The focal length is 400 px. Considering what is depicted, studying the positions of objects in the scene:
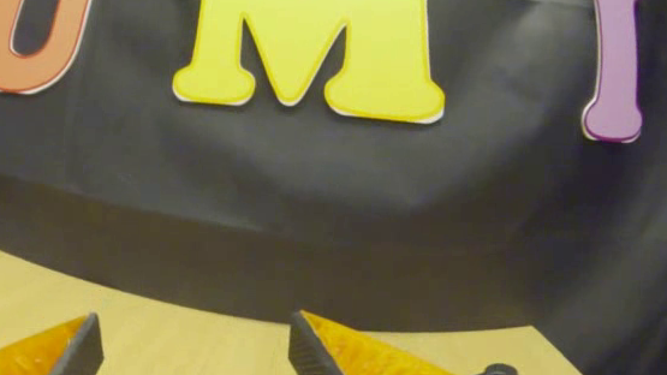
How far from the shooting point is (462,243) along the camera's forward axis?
491mm

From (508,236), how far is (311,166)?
29.1 cm

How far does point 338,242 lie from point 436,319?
0.209 m

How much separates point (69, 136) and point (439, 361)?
65.2 cm

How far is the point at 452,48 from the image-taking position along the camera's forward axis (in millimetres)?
450

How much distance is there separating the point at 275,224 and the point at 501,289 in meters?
0.348

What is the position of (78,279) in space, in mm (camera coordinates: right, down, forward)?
(-410, 191, 537)

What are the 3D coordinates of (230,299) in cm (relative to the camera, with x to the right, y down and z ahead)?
(-13.6, 18.4, 52.1)

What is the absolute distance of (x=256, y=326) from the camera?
20.61 inches

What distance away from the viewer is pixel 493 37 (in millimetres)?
446

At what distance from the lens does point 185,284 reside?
1.685ft

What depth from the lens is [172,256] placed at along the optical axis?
49.8 centimetres

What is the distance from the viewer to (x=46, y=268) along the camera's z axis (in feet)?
1.749

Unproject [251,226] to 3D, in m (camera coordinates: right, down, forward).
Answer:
(-0.101, 0.057, 0.484)

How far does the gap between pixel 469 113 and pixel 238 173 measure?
0.300 metres

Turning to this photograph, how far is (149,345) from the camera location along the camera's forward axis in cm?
41.3

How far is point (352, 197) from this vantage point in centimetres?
47.5

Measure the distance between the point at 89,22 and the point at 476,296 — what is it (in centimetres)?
74.1
